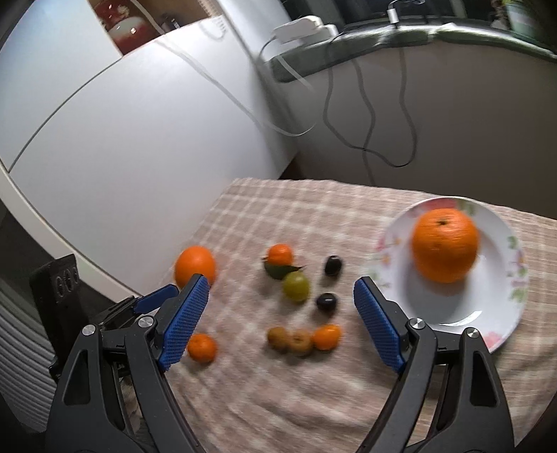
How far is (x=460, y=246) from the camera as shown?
0.14m

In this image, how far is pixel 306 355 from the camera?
0.660 feet

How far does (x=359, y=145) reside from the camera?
0.54 meters

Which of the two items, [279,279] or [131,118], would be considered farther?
[131,118]

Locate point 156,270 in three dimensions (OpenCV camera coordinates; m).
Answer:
(-0.266, 0.097, 0.419)

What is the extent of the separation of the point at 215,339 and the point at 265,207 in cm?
23.5

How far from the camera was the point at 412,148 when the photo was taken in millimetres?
474

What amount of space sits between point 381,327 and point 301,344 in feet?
0.47

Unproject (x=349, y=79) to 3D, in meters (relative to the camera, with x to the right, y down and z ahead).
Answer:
(0.165, -0.337, 0.400)

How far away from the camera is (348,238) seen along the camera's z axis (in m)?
0.27

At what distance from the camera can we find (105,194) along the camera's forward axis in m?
0.31

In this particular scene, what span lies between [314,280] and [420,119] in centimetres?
45.4

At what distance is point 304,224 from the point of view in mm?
322

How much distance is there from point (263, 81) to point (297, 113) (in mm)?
144

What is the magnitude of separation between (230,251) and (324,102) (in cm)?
43.5

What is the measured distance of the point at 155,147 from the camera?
1.222ft

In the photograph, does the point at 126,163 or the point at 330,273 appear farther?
the point at 126,163

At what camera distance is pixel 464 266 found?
136 mm

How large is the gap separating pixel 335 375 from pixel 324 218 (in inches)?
8.29

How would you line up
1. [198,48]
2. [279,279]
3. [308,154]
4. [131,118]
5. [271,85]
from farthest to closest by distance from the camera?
[308,154], [271,85], [198,48], [131,118], [279,279]

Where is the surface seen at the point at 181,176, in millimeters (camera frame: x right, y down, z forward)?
(-210, -106, 434)

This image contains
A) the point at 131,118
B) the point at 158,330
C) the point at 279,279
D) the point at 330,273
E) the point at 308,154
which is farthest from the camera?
the point at 308,154

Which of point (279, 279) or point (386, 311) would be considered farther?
point (279, 279)
